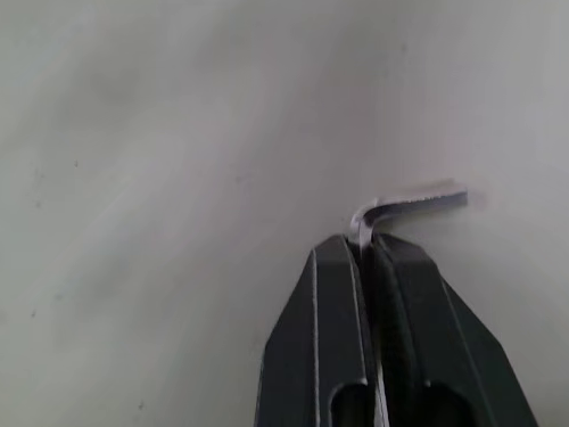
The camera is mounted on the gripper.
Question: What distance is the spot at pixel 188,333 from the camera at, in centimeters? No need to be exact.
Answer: 9 cm

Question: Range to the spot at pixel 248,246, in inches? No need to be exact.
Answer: 4 in

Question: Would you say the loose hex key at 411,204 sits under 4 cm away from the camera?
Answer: No

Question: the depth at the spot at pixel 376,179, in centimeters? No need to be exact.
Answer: 10 cm

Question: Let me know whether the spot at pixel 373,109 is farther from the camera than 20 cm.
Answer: No

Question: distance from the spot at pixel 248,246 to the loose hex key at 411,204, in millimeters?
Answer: 36 mm

